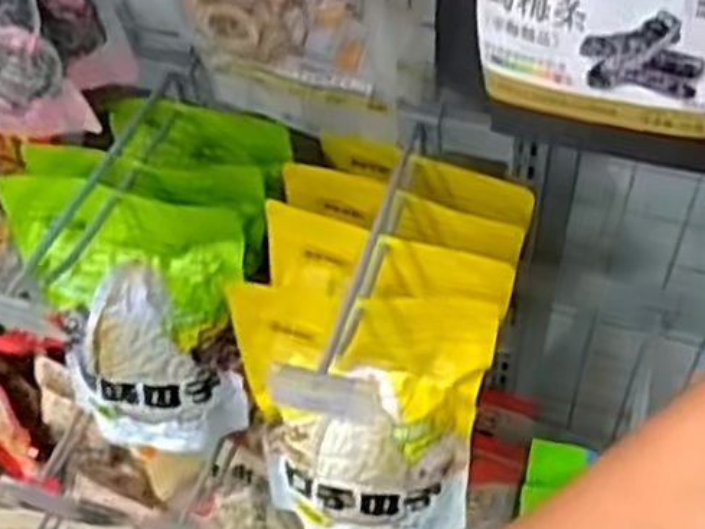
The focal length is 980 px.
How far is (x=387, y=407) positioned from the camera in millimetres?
671

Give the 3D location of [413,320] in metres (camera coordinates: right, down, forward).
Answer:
(0.039, 0.036, 0.625)

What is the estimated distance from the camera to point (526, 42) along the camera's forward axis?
1.354 feet

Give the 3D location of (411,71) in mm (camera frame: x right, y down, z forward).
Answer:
(33, -106, 542)

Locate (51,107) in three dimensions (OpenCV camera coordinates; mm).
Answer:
(-161, -84, 545)

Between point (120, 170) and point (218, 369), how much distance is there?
177mm

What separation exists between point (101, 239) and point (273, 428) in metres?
0.18

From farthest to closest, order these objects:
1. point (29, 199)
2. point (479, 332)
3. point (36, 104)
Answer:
point (29, 199) > point (479, 332) > point (36, 104)

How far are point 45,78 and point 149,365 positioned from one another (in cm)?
29.3

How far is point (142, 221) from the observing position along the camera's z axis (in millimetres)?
698

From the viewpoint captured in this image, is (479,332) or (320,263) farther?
(320,263)

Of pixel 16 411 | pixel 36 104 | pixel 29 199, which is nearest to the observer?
pixel 36 104

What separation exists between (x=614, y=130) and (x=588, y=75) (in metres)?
0.03

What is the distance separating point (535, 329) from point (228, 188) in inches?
15.03

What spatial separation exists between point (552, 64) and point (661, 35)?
4.8 cm

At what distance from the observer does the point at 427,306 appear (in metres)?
0.63

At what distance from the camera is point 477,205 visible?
70.4cm

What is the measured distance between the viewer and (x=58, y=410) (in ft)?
3.13

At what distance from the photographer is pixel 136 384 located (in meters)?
0.78

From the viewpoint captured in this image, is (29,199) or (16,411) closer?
(29,199)

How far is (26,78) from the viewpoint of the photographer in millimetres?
534

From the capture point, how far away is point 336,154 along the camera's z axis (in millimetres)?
765
